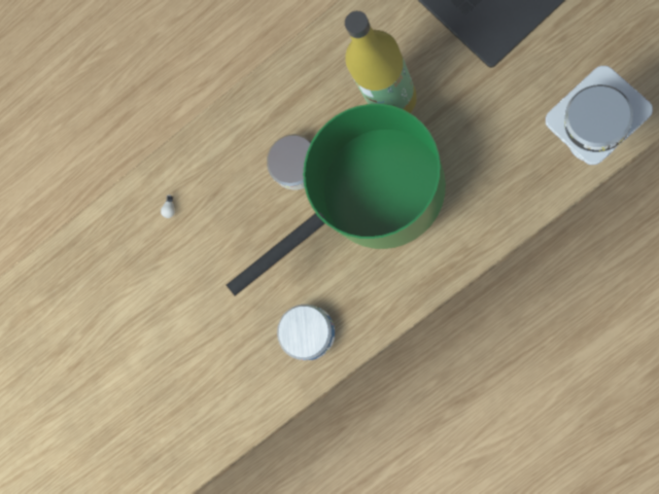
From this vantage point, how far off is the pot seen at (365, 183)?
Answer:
1.35 meters
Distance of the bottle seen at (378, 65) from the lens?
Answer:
1.16 meters
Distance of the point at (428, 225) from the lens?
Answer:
1.31 meters
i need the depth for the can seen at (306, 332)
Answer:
1.30 meters
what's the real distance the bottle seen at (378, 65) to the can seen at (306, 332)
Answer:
0.41 meters
